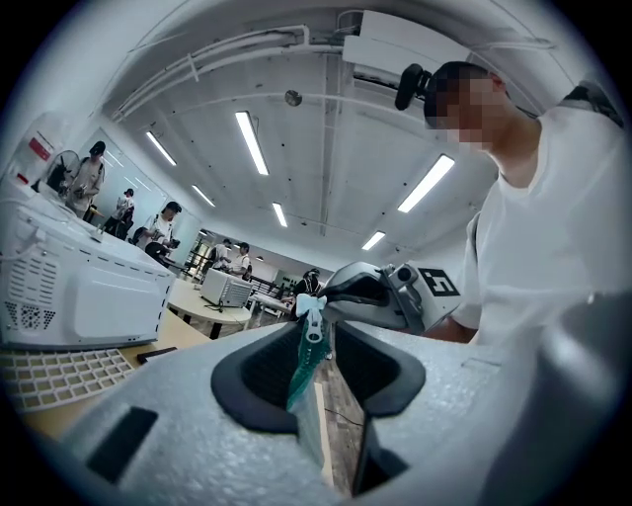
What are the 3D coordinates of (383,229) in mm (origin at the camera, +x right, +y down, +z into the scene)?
(1999, -581, 4180)

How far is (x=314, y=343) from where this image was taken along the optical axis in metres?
0.10

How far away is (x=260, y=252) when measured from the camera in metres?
5.74

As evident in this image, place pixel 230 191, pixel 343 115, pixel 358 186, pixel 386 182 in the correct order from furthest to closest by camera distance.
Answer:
1. pixel 230 191
2. pixel 358 186
3. pixel 386 182
4. pixel 343 115

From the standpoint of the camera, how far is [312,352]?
10.0 cm

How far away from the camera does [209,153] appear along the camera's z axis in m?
3.33

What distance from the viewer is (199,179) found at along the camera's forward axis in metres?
4.68

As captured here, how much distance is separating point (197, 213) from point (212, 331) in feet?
19.88

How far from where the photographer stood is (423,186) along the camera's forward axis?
170.8 centimetres

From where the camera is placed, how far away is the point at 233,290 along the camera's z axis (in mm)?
1213

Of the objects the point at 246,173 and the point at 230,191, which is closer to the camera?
the point at 246,173

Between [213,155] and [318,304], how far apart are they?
5.21 metres

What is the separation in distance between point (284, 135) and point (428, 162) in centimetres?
266.1

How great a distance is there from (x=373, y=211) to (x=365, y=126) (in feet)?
7.06

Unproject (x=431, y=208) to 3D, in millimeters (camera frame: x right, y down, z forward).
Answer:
(2522, -908, 2744)

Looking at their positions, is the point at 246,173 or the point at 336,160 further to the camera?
the point at 246,173

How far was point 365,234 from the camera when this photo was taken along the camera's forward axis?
4.82 m
